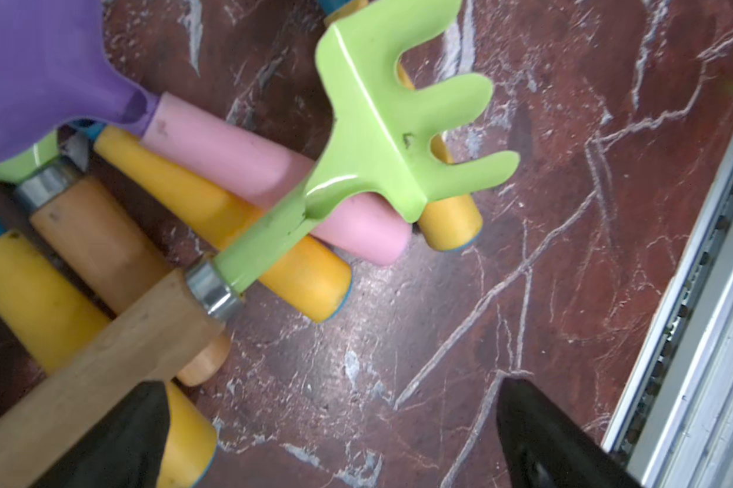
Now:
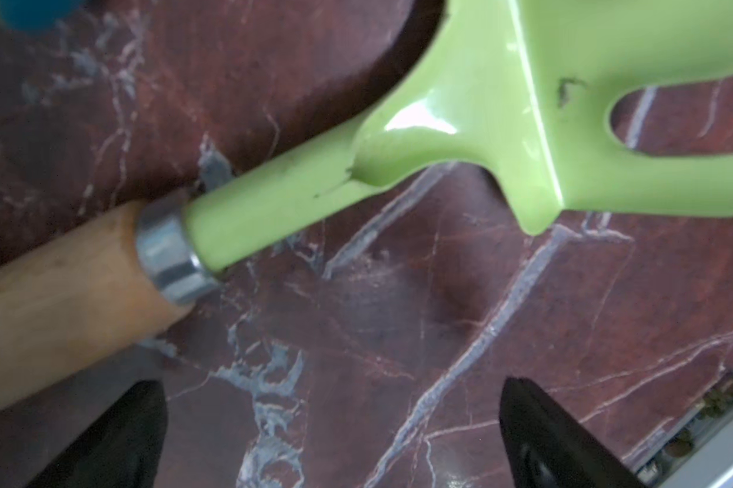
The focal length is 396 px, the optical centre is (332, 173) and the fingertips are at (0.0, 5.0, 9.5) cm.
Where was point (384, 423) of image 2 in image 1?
out of view
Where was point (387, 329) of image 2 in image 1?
[424, 436]
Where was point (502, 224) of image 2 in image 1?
[473, 372]
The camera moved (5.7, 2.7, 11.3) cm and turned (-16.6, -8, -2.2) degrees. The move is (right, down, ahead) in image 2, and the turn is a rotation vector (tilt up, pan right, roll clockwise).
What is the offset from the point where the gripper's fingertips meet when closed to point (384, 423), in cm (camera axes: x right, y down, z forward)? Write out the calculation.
In image 1: out of view, so can't triangulate
Depth by eye: about 12.0 cm
Right of the camera: about 1.6 cm
Down from the camera: about 7.1 cm
Offset = (right, down, depth) - fingertips = (1.6, 7.1, 12.0) - (0.0, 5.0, 9.5) = (1.6, 2.1, 2.5) cm
Would closing now pinch that exact spot? no
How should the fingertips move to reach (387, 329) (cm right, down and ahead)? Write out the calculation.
In image 1: (424, 436)
Lens distortion: small
Without the rotation = (424, 436) rotated by (16.6, 8, 2.2) degrees = (461, 304)
Parallax in x = 461 - 387 = 74 px
Pixels from centre = 461 - 332 = 129 px
Depth = (focal length * move right - pixels from centre * move ahead) / parallax = (396 * 5.7 - 129 * 11.3) / 74 = (2257.2 - 1457.7) / 74 = 799.5 / 74 = 10.8 cm
Right of the camera: about 1.5 cm
Down from the camera: about 4.0 cm
Offset = (right, down, depth) - fingertips = (1.5, 4.0, 10.8) - (0.0, 5.0, 9.5) = (1.5, -1.0, 1.3) cm
Would closing now pinch that exact spot? no
